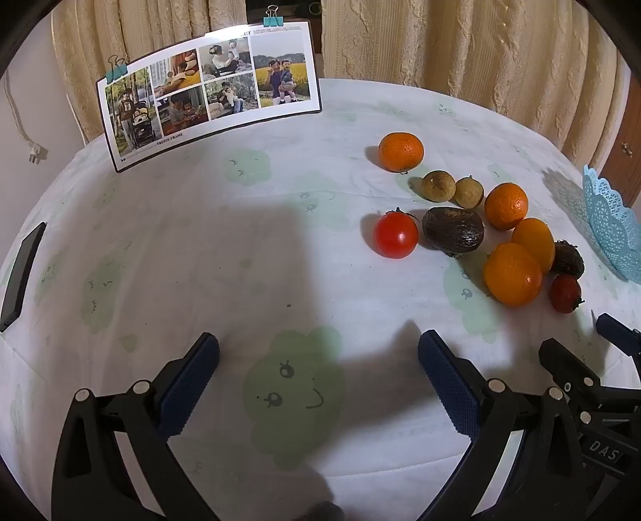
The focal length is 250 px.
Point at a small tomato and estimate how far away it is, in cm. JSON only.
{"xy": [396, 235], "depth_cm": 12.9}
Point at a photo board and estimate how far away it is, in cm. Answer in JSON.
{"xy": [208, 92], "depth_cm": 22.6}
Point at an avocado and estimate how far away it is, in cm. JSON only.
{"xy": [453, 230], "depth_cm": 12.6}
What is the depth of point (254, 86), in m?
0.241
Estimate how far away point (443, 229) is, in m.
0.129
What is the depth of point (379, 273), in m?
0.135
